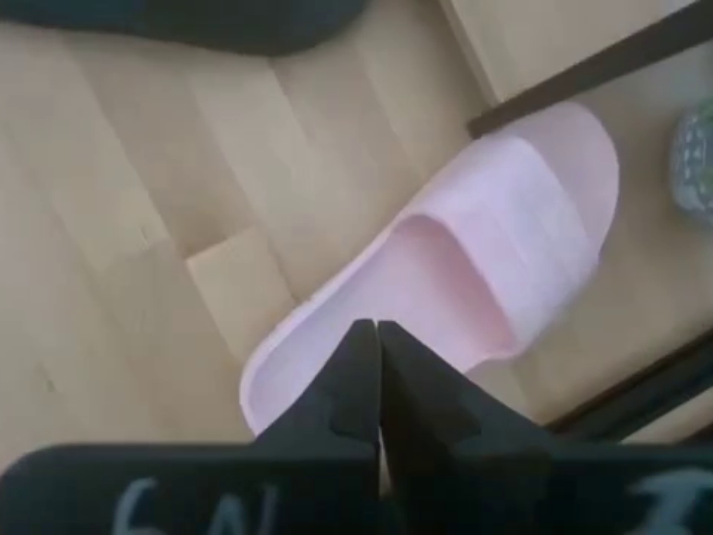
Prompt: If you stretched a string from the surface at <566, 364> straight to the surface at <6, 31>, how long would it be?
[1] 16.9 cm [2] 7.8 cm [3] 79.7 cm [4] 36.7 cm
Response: [4]

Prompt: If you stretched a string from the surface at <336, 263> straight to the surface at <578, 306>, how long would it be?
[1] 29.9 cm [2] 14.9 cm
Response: [2]

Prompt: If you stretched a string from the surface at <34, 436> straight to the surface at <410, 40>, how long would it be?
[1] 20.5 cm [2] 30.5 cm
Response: [2]

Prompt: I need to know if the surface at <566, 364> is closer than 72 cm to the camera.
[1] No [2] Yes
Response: [2]

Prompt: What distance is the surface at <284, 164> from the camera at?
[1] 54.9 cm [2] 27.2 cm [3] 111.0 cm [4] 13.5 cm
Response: [2]

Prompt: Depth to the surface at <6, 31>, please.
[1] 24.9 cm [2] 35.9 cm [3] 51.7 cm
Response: [1]

